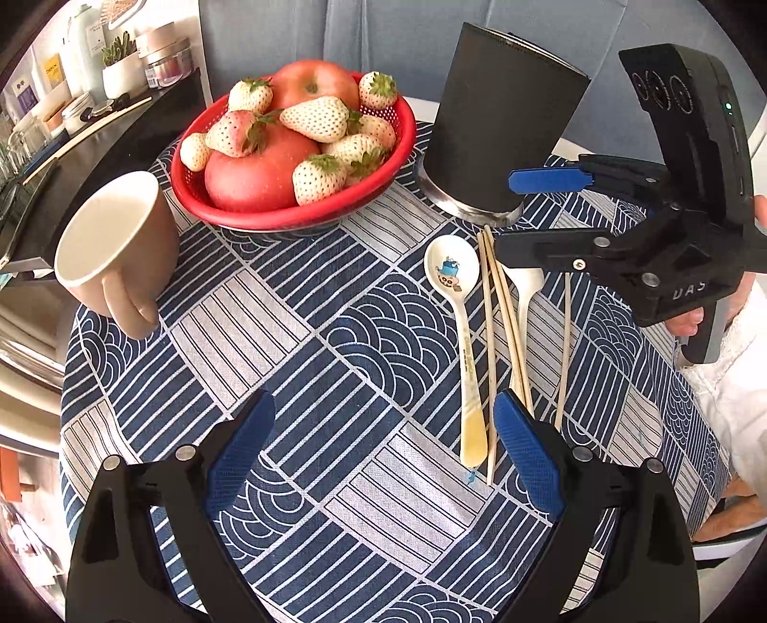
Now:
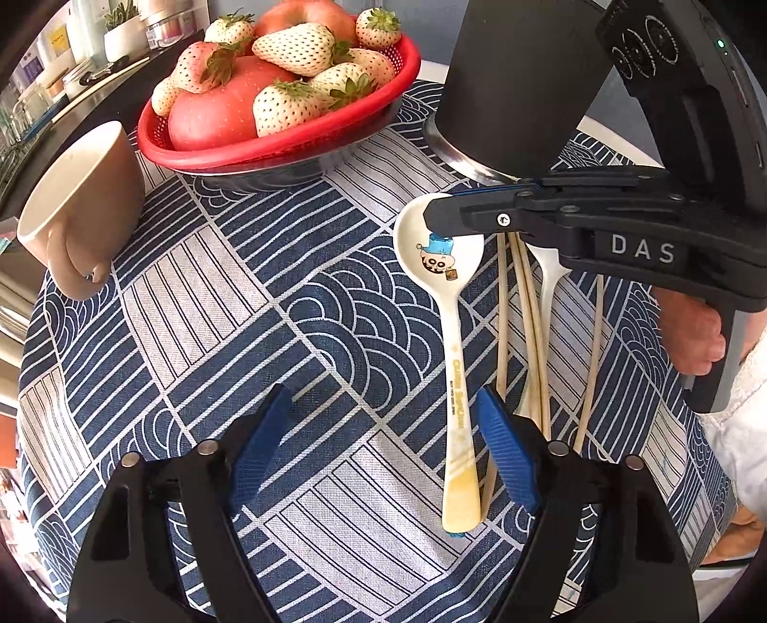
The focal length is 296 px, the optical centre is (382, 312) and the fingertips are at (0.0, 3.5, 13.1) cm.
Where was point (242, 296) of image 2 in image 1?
[287, 329]
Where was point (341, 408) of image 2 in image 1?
[377, 408]
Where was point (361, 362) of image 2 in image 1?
[388, 373]
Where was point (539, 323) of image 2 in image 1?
[517, 331]
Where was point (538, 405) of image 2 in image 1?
[521, 395]
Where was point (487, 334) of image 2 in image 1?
[479, 343]
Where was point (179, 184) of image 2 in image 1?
[207, 229]
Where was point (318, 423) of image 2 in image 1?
[361, 421]
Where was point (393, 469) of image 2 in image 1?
[420, 449]
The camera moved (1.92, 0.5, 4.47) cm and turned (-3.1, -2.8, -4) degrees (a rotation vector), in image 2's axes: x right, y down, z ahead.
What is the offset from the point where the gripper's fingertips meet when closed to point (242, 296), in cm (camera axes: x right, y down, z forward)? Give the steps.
Same point in image 1: (287, 329)
Lens distortion: too large to triangulate
Depth by eye ≈ 13.5 cm
Right of the camera ≈ -6.9 cm
Down from the camera ≈ -0.7 cm
From the fingertips = (right, down, depth) − fingertips = (-6.9, -0.7, 13.5) − (0.0, 3.5, 13.1) = (-6.9, -4.2, 0.4) cm
Would the fingertips close on that exact spot? no
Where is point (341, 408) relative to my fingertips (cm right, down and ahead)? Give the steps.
Same point in image 1: (377, 408)
Lens distortion: small
Corrected for the turn = (377, 408) rotated by (3.1, 2.8, 4) degrees = (385, 391)
Disparity in x = 385 − 341 = 44 px
Pixels from centre = 385 − 382 = 3 px
Depth = (focal length × move right − pixels from centre × move ahead) / disparity = (296 × 1.92 − 3 × 4.47) / 44 = (568.32 − 13.41) / 44 = 554.91 / 44 = 12.6 cm
Right of the camera ≈ -1.8 cm
Down from the camera ≈ 4.3 cm
From the fingertips = (right, down, depth) − fingertips = (-1.8, 4.3, 12.6) − (0.0, 3.5, 13.1) = (-1.8, 0.8, -0.5) cm
Would the fingertips close on that exact spot? yes
